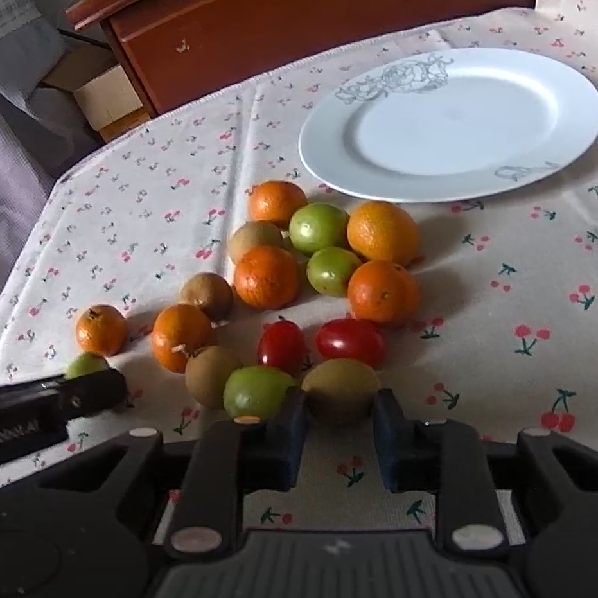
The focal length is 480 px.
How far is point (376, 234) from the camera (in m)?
0.213
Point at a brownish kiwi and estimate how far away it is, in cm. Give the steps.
Pixel: (340, 389)
Edge pixels: (332, 359), (354, 422)
Span in the image = √((354 − 332)² + (422 − 359)²) = 67 px
True span ≈ 2.1 cm
Distance = focal length × true span ÷ span in the image = 480 × 2.1 ÷ 67 = 15.0 cm
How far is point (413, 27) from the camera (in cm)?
43.0
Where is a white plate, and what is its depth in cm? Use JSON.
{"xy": [451, 126], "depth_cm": 29.6}
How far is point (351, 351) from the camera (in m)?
0.186
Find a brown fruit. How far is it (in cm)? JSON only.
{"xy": [208, 291], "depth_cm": 23.1}
